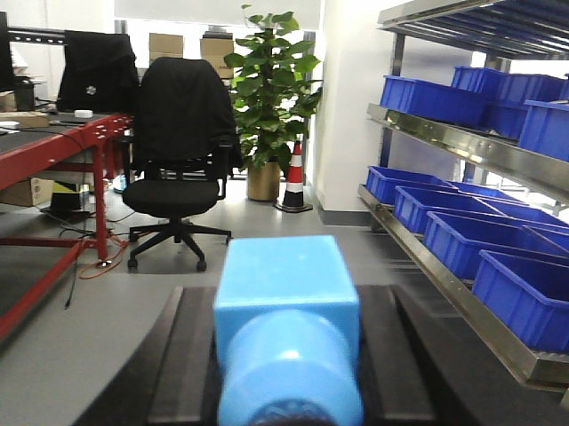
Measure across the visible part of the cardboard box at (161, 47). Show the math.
Real span: about 24.7 cm
Endpoints: (149, 47), (182, 47)
Apparent span = 182 - 149 = 33 px
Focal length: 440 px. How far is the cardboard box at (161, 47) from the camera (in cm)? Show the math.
Depth = focal length * real span / apparent span = 440 * 24.7 / 33 = 329.3 cm
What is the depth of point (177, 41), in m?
3.255
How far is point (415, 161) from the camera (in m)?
3.092
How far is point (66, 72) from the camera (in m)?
2.511
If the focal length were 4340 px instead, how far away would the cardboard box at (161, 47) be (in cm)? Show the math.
Depth = focal length * real span / apparent span = 4340 * 24.7 / 33 = 3248.4 cm
